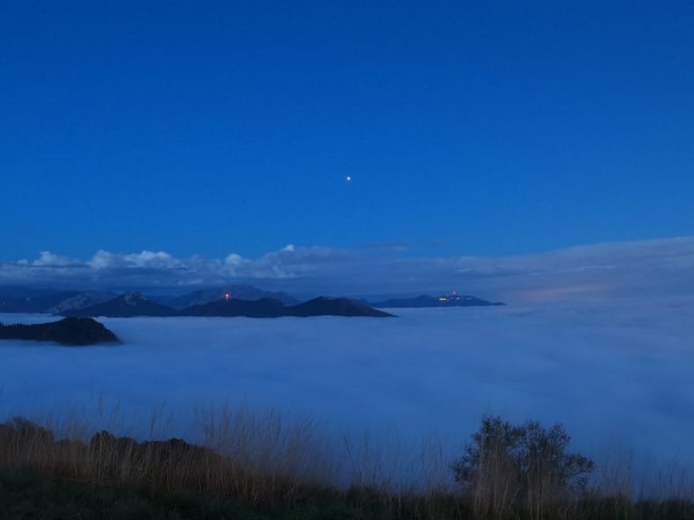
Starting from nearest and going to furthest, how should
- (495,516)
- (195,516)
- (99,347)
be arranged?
1. (195,516)
2. (495,516)
3. (99,347)

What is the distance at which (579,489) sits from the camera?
10276 millimetres

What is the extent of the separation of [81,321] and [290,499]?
5910cm

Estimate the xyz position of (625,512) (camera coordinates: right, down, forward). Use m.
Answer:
(3.09, 2.90, 9.43)

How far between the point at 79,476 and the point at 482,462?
16.7ft

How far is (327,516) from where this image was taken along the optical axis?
7.87 m

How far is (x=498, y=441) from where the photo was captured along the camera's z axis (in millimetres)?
9901

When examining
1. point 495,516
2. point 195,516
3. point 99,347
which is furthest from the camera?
point 99,347

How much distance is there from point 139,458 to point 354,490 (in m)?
2.70

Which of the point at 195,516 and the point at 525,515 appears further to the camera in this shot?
the point at 525,515

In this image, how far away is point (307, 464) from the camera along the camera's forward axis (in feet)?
32.7

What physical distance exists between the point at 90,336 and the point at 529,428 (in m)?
49.6

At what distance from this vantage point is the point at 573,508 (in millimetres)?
9360

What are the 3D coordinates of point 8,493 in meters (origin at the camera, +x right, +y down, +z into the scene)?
(-3.40, 2.37, 7.02)

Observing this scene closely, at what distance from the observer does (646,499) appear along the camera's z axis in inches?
412

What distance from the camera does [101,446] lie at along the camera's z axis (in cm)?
898

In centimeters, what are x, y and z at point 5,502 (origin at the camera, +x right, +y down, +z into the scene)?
(-325, 233, 665)

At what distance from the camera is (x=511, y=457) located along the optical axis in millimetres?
11064

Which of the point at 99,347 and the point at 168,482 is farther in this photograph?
the point at 99,347

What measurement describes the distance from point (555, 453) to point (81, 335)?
2019 inches

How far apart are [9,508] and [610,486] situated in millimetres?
7331

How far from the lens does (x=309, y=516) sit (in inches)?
303
